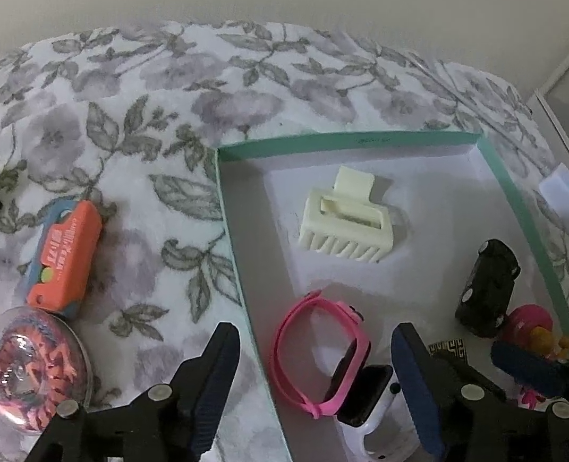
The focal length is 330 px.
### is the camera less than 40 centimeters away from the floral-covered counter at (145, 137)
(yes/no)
yes

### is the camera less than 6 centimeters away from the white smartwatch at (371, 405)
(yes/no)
no

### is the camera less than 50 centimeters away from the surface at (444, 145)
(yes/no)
yes

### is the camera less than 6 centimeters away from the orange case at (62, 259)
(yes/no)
no

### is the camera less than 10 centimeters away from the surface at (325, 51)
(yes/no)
no

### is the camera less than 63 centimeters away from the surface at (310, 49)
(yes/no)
yes

